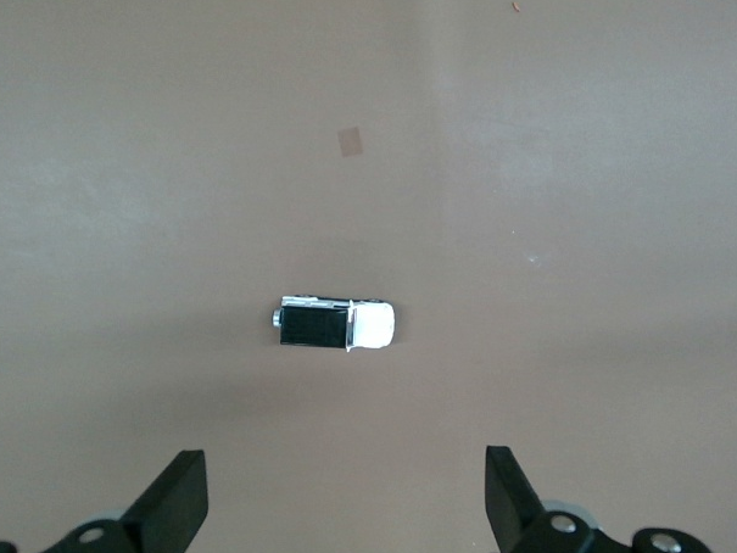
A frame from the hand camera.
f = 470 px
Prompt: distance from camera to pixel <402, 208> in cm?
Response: 53

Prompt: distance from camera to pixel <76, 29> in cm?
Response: 51

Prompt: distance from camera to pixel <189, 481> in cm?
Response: 14

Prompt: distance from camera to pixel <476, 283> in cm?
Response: 54

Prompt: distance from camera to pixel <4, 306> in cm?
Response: 55

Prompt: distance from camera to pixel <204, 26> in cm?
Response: 51

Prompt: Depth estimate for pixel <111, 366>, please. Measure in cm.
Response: 56

